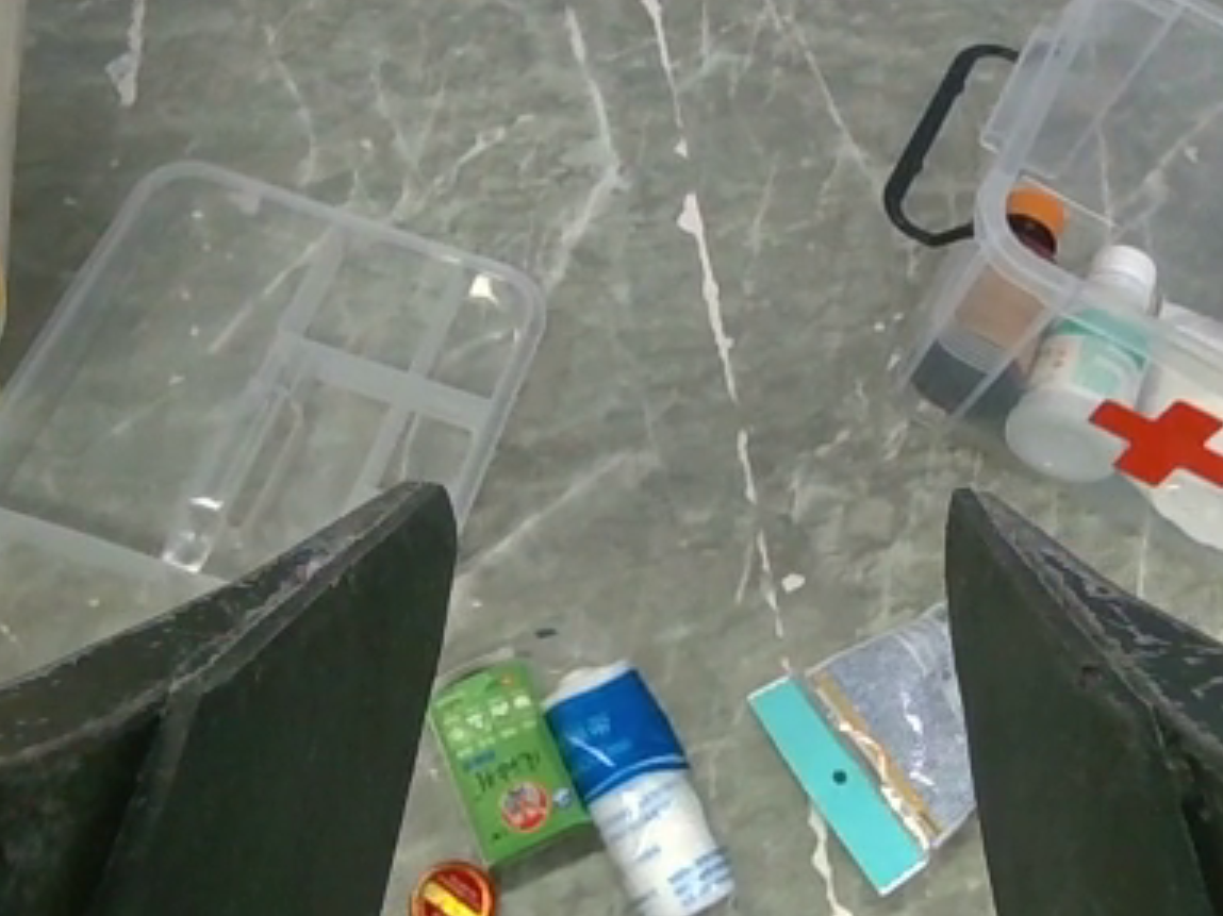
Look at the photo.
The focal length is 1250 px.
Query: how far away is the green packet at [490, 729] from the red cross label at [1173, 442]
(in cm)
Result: 26
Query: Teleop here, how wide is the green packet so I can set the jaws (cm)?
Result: 3
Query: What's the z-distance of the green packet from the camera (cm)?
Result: 40
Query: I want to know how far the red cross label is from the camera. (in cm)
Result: 45
